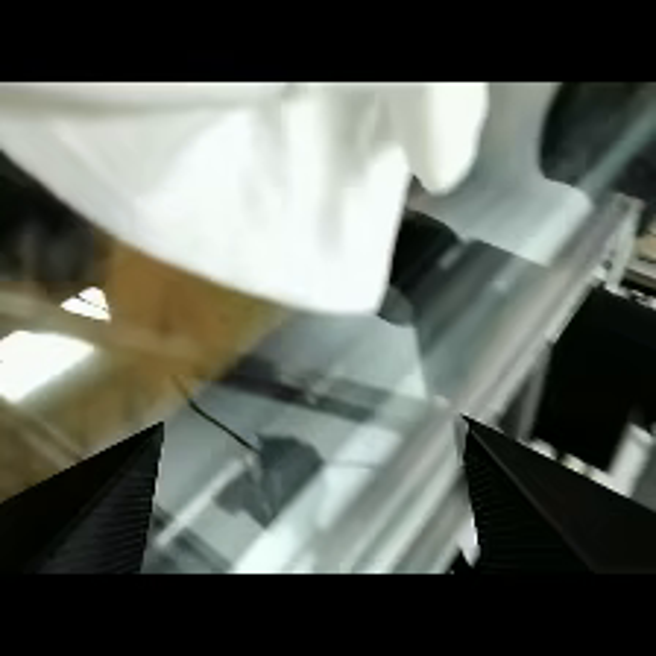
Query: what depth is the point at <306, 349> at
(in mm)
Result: 287 millimetres
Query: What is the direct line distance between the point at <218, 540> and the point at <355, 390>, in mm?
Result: 96 millimetres
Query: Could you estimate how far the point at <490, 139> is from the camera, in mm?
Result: 365 millimetres
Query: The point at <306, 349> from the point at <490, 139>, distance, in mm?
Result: 165 millimetres
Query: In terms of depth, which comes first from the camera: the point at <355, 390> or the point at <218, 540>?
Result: the point at <218, 540>
